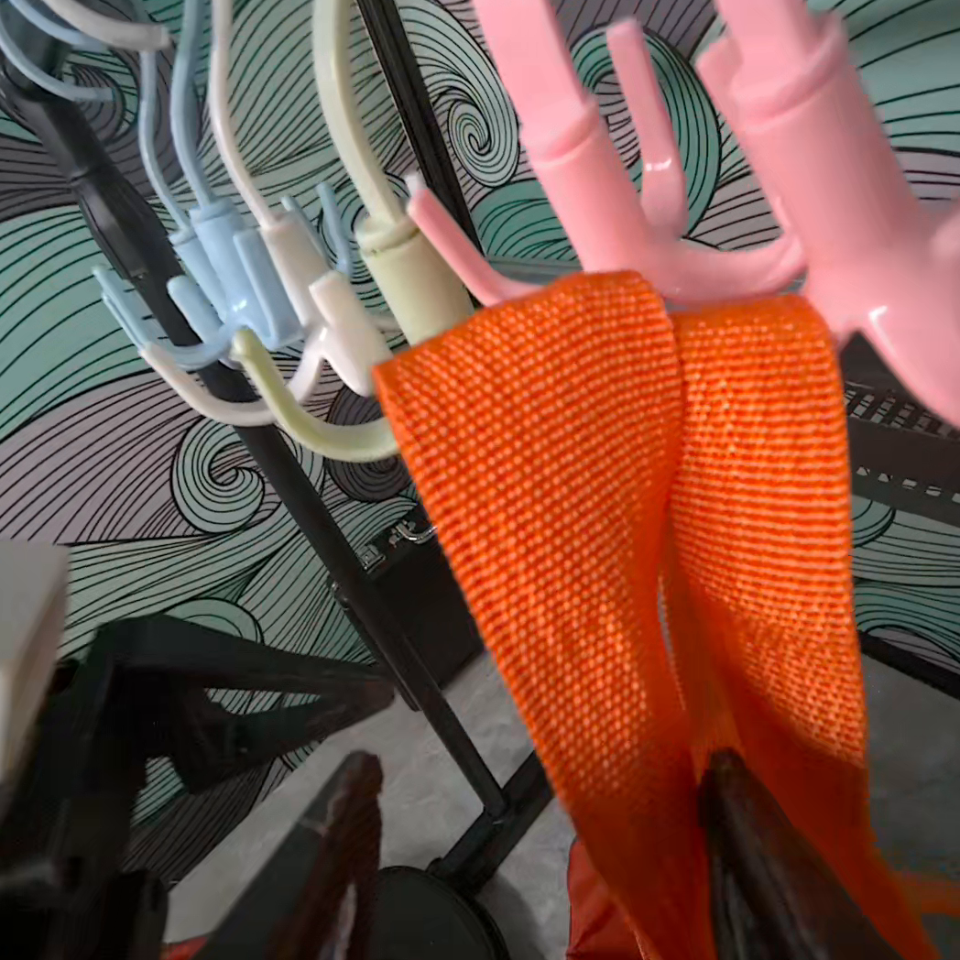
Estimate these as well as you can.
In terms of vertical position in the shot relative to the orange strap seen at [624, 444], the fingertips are further down.
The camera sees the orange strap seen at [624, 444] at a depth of 82 mm.
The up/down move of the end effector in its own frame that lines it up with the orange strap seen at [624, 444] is 50 mm up.
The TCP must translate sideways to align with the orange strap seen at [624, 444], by 12 mm right.
